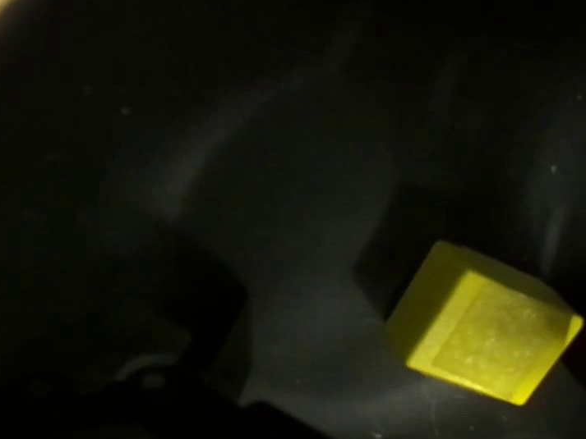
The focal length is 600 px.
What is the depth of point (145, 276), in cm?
13.2
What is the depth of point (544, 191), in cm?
14.7
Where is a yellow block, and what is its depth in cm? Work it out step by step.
Location: (484, 328)
Endpoints: (405, 292), (557, 360)
Size in pixels = sqrt((557 - 405)^2 + (360 - 292)^2) = 167 px
True size ≈ 3.9 cm
Depth = focal length * true size / size in pixels = 600 * 3.9 / 167 = 14.0 cm
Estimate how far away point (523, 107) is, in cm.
13.5
